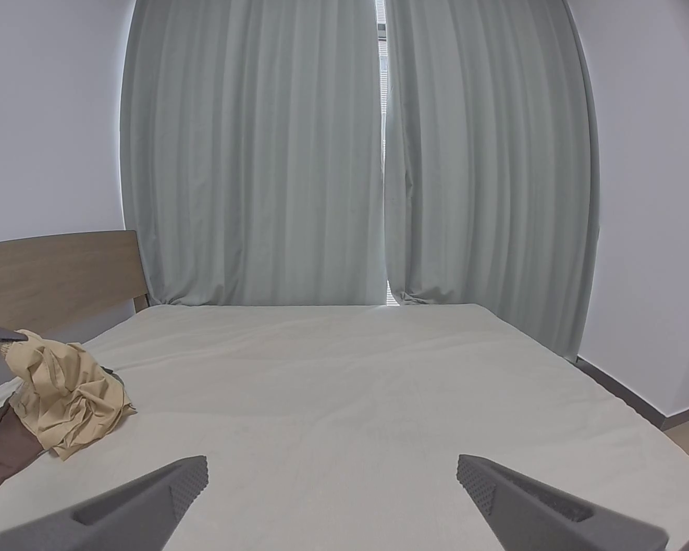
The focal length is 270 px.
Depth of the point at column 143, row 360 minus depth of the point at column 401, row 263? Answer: -28.8 inches
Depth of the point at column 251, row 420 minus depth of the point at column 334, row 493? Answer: 6.7 inches
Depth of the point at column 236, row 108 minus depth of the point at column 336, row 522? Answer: 40.6 inches
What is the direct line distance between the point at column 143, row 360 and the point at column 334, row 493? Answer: 29.8 inches
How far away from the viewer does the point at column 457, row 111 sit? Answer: 50.3 inches
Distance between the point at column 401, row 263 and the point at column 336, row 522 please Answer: 50.3 inches
